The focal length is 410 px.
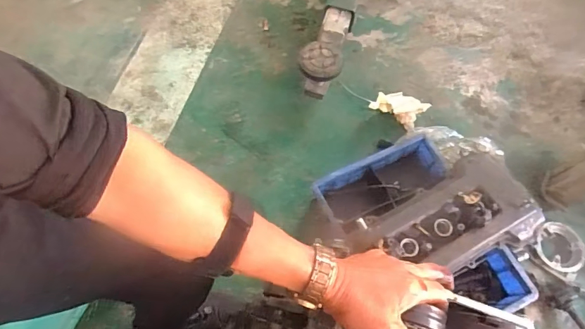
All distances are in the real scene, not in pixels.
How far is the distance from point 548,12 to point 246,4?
1003 millimetres

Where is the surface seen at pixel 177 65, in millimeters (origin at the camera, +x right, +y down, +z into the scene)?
(-343, -292, 1230)

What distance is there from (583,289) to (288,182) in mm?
727

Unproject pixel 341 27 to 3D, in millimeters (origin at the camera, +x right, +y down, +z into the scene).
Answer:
(139, -386, 1171)

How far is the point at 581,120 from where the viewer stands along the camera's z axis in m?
1.162

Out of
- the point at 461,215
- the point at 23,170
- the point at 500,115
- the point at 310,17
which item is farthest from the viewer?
the point at 310,17

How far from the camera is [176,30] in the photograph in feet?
4.279

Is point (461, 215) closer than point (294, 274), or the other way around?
point (294, 274)

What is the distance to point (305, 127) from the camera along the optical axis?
117.1 centimetres

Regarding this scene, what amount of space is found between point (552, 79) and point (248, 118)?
2.959ft

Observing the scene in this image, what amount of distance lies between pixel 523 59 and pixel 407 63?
36.2cm

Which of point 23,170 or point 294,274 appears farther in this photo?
point 294,274

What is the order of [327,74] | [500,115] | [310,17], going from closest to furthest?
[327,74]
[500,115]
[310,17]

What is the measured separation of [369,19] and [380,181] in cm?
58.8

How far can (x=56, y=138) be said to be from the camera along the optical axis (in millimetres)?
253

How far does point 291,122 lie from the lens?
1.177 metres

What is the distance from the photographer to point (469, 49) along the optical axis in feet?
4.243

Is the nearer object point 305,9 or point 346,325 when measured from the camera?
point 346,325

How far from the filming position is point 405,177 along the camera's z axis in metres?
1.002

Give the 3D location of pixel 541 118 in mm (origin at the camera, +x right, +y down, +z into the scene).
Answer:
(701, -131, 1163)

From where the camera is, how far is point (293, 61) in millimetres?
1263

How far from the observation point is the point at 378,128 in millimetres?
1140

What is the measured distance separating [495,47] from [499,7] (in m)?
0.187
